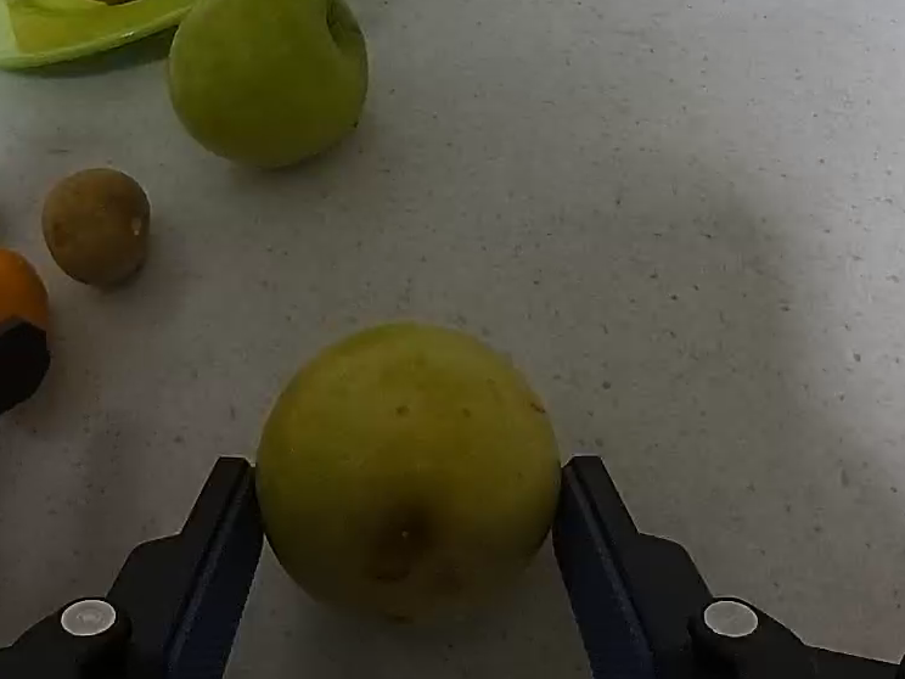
Prompt: Taking horizontal pixel position as a number rising toward the right, does the small brown fruit at (95, 212) score higher than the large yellow-green round fruit at (406, 465)?
Response: no

Prompt: After a horizontal flip of the image, would the small brown fruit at (95, 212) sit on the right side of the large yellow-green round fruit at (406, 465)?
Response: yes

Prompt: Treating the image as a 2D array with row 0 at the bottom, is the small brown fruit at (95, 212) in a higher-numbered row than the large yellow-green round fruit at (406, 465)?
Response: yes

